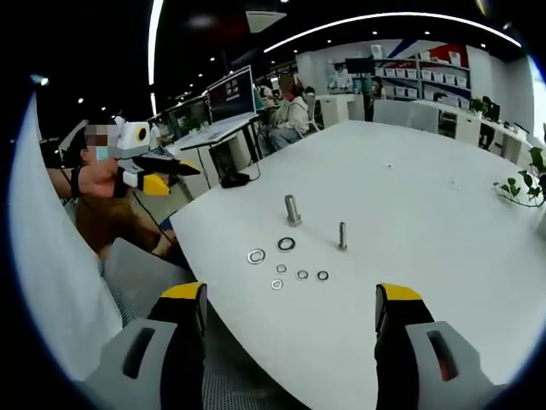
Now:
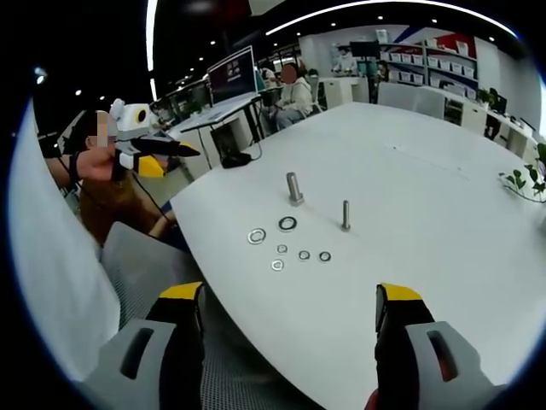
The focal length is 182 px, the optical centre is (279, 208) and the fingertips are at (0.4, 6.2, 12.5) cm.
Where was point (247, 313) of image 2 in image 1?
[248, 329]
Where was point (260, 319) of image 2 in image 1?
[260, 336]
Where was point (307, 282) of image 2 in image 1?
[306, 300]
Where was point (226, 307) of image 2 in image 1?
[226, 323]
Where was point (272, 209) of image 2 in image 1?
[271, 230]
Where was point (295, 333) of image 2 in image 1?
[295, 348]
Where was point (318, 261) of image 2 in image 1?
[316, 280]
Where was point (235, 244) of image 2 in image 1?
[234, 264]
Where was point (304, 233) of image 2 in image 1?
[303, 253]
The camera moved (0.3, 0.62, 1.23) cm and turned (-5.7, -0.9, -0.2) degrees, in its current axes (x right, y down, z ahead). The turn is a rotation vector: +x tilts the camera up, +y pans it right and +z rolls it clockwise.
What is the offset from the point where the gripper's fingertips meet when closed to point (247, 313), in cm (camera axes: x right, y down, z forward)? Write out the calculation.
In image 1: (248, 329)
Lens distortion: too large to triangulate
Depth ≈ 22.9 cm
Right of the camera ≈ -4.6 cm
Down from the camera ≈ 15.2 cm
From the fingertips = (right, down, depth) − fingertips = (-4.6, 15.2, 22.9) − (0.4, 6.2, 12.5) = (-5.0, 9.0, 10.4) cm
Is that point where the fingertips would close? no
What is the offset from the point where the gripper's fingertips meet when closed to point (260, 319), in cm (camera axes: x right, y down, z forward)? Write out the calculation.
In image 1: (260, 336)
Lens distortion: too large to triangulate
Depth ≈ 21.7 cm
Right of the camera ≈ -2.6 cm
Down from the camera ≈ 15.5 cm
From the fingertips = (right, down, depth) − fingertips = (-2.6, 15.5, 21.7) − (0.4, 6.2, 12.5) = (-3.0, 9.3, 9.2) cm
Is that point where the fingertips would close? no
